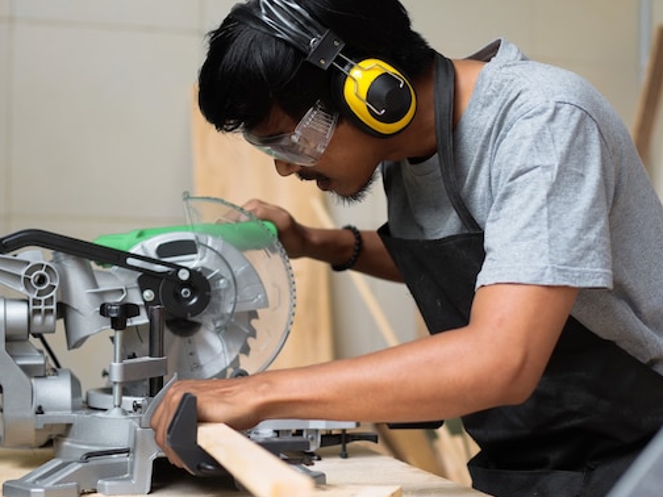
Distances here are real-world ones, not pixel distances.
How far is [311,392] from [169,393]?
9.1 inches

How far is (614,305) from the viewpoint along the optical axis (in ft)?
4.92

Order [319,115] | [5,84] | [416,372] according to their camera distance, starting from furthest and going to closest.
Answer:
[5,84] > [319,115] > [416,372]

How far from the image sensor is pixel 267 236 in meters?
1.87

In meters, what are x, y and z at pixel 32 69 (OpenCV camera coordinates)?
(-0.89, -0.53, 2.78)

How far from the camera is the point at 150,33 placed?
289 centimetres

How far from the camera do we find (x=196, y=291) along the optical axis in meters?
1.71

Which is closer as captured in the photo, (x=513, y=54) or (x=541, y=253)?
(x=541, y=253)

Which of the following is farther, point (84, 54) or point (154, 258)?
point (84, 54)

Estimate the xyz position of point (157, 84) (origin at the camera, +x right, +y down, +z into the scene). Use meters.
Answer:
(-0.54, -0.50, 2.89)

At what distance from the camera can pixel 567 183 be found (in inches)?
52.9

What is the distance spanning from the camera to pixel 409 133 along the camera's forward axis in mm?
1640

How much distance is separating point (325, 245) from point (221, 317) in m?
0.45

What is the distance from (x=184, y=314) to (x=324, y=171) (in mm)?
364

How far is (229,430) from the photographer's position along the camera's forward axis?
1.27 m

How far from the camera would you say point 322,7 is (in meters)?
1.49

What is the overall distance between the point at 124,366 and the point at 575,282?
2.40 feet

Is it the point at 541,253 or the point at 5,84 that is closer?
the point at 541,253

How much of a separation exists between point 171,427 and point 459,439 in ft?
5.58

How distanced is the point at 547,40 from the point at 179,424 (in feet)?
7.86

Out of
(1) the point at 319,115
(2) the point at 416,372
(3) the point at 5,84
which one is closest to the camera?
(2) the point at 416,372

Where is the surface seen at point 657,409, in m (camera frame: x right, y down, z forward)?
(0.54, 0.27, 1.56)

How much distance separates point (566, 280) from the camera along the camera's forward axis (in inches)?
51.0
